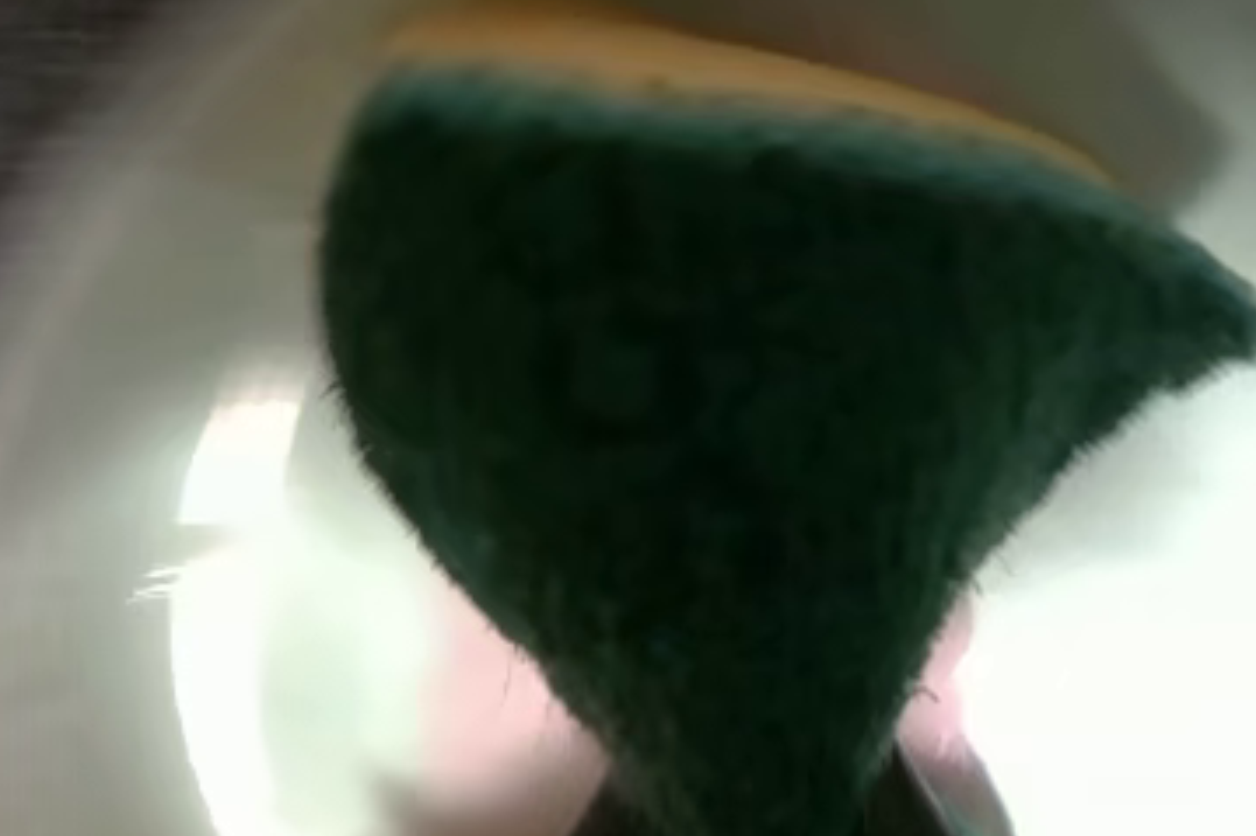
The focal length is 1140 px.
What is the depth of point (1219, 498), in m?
0.098
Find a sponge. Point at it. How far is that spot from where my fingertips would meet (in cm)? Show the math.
Where the fingertips would meet: at (749, 761), depth ≈ 9.5 cm
Sponge: at (757, 306), depth ≈ 6.7 cm
Forward = object depth − fingertip depth = 6.7 − 9.5 = -2.8 cm
Right of the fingertips ≈ 0.1 cm
Down from the fingertips ≈ -3.7 cm
Distance = √(forward² + right² + down²) = √((-2.8)² + 0.1² + (-3.7)²) = 4.6 cm
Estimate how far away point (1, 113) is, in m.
0.080
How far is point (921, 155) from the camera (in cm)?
7.0
